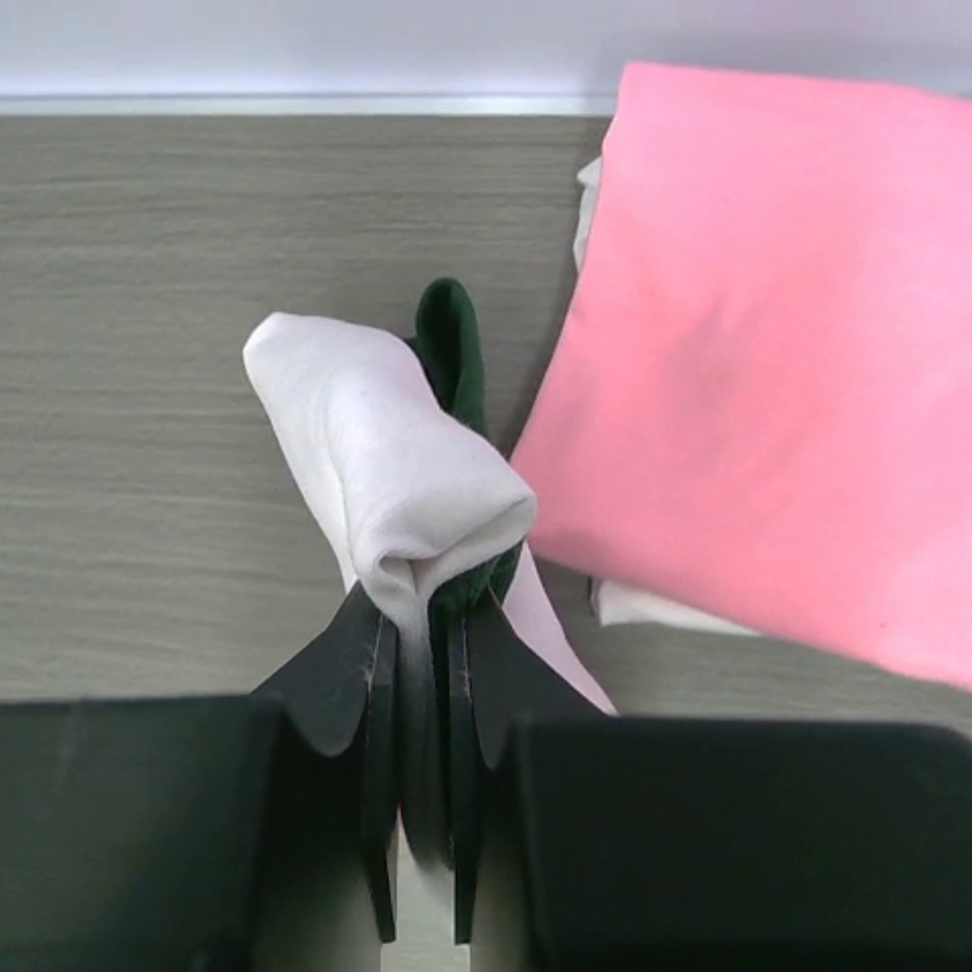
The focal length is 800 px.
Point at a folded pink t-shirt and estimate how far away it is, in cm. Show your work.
Pixel: (804, 345)
Opposite edges: (777, 635), (877, 85)
Apparent size = √((877 - 777)² + (635 - 85)²) = 559 px
Actual size ≈ 21.9 cm
Distance from the camera = focal length × actual size / apparent size = 800 × 21.9 / 559 = 31.3 cm
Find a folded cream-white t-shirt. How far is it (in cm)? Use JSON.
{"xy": [389, 476], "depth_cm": 12.2}
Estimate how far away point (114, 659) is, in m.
0.39
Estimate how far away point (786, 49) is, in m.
0.34
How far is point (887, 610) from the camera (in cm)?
29.8
